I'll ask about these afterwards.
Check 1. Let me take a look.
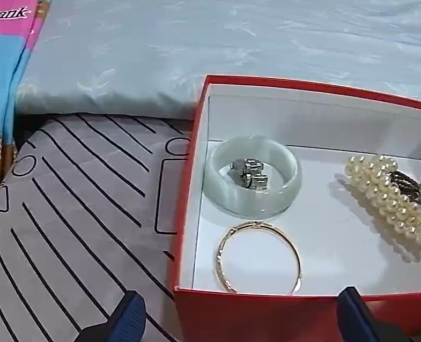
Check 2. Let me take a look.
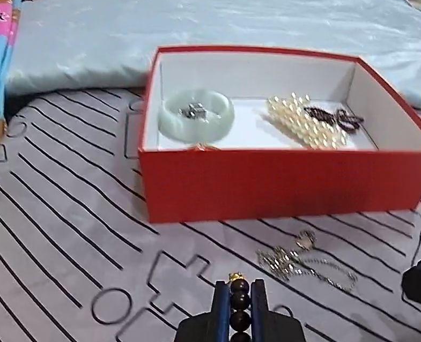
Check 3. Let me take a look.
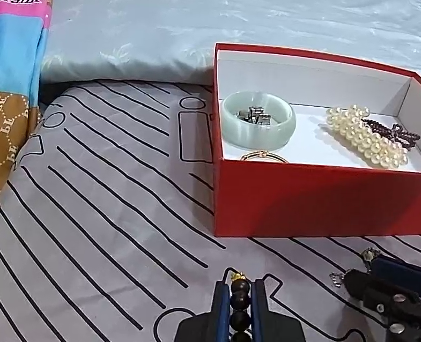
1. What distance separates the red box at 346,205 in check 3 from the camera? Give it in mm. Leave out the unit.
193
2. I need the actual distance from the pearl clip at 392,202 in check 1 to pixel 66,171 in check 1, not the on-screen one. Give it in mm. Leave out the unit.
257
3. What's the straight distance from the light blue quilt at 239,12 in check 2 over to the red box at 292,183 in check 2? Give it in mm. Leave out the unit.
420
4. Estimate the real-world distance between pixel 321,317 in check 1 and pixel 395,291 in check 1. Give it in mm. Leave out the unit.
93
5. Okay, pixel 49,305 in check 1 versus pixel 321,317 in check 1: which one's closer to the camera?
pixel 321,317 in check 1
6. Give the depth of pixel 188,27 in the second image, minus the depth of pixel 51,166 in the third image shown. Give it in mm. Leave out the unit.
189
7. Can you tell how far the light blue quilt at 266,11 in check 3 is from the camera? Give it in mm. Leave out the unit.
497
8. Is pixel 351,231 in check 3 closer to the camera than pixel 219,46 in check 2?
yes
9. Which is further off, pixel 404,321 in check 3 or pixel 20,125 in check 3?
pixel 20,125 in check 3
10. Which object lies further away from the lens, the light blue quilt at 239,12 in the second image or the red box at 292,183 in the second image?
light blue quilt
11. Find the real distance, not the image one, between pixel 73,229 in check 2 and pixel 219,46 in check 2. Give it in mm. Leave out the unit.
230
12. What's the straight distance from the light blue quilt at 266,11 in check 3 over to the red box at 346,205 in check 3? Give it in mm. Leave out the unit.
417
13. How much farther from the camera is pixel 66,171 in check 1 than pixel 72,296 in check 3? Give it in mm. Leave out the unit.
83
